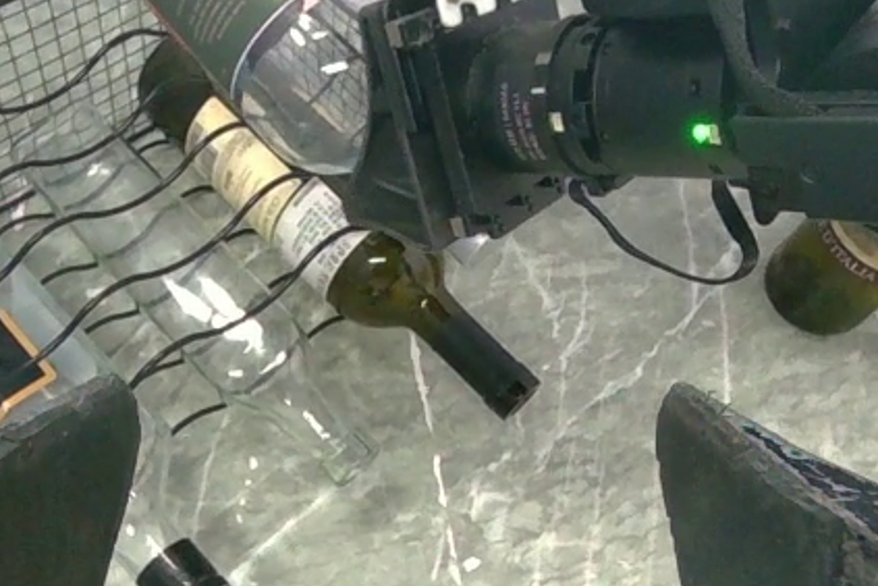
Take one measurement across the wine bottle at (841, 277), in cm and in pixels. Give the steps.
Actual size: about 7.0 cm
Opposite edges: (794, 230), (875, 311)
Apparent size = sqrt((875 - 794)^2 + (311 - 230)^2) = 115 px
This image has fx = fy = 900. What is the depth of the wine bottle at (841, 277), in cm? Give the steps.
Distance = focal length * actual size / apparent size = 900 * 7.0 / 115 = 54.8 cm
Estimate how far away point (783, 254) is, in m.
0.594
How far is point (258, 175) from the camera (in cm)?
49.3
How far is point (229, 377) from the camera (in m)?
0.494
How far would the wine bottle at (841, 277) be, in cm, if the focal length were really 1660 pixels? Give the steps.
Distance = focal length * actual size / apparent size = 1660 * 7.0 / 115 = 101.0 cm
